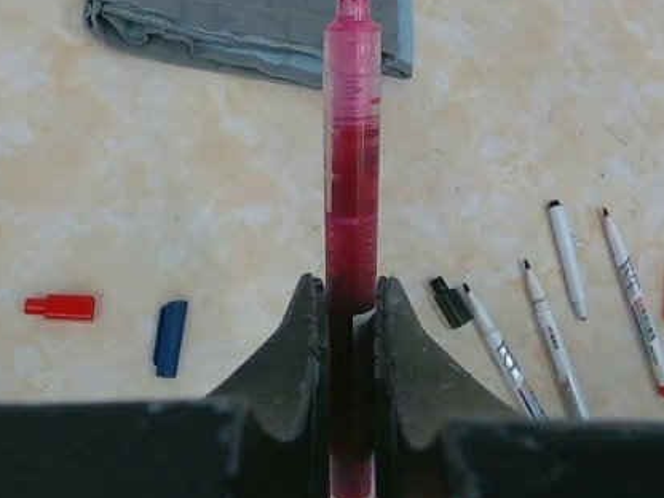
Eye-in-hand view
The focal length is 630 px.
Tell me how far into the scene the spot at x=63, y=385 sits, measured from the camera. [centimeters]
33.4
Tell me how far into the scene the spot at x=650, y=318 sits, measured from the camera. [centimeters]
42.2
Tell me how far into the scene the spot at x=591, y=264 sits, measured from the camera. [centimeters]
43.2
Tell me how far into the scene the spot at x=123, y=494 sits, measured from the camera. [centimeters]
3.3
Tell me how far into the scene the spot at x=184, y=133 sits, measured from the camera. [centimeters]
38.6
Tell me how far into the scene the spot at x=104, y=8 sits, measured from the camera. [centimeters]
36.2
